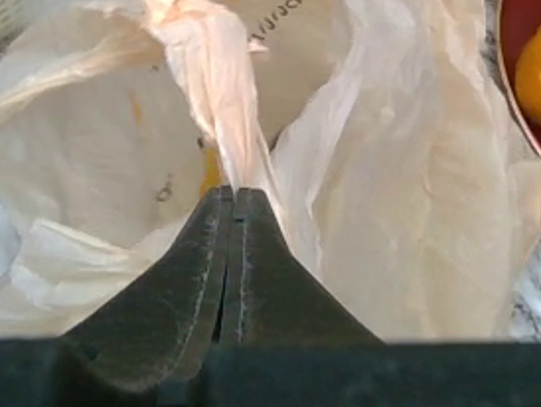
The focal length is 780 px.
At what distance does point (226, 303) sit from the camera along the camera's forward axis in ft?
0.30

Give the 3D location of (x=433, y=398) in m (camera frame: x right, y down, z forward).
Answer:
(0.007, 0.008, 0.034)

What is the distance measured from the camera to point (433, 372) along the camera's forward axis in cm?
3.4

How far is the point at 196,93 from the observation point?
16.0cm

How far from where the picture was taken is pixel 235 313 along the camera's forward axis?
3.53 inches

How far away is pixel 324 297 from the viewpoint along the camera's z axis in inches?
3.71

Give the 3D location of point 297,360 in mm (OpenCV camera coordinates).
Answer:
(1, 7, 35)

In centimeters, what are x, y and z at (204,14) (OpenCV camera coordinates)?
(-1.5, -4.2, 16.7)

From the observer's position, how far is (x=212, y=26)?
0.17 meters

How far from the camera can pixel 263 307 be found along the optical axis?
0.09 m

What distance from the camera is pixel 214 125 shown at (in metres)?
0.16

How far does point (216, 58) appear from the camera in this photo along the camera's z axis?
0.538ft
